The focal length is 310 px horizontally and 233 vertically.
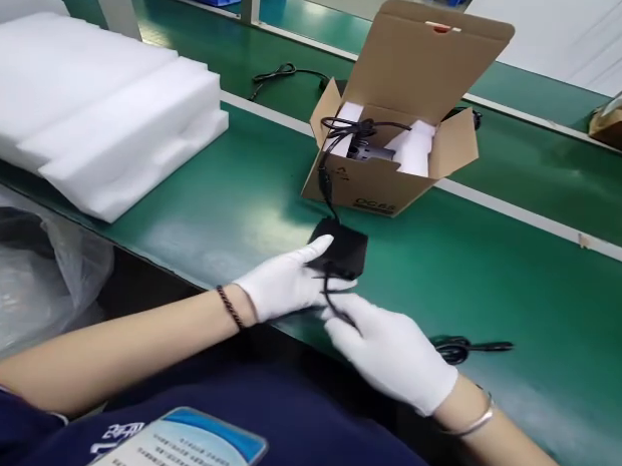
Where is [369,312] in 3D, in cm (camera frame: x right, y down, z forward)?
(5.5, 9.5, 32.1)

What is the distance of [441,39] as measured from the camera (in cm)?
31.4

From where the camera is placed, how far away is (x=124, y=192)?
1.287 ft

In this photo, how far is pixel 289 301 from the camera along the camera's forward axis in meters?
0.36

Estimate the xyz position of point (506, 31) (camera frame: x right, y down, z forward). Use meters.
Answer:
(0.213, -0.286, 0.294)

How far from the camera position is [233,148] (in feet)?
1.94

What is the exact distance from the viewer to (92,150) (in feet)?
1.04

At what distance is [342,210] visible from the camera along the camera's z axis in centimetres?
50.6

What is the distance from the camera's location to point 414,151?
0.41m

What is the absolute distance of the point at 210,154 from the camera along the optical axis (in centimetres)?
58.7

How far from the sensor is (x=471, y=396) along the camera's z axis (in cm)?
28.9

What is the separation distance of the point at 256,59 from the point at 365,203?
2.706 ft

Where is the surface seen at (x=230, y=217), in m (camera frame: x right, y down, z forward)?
(-0.156, -0.040, 0.604)
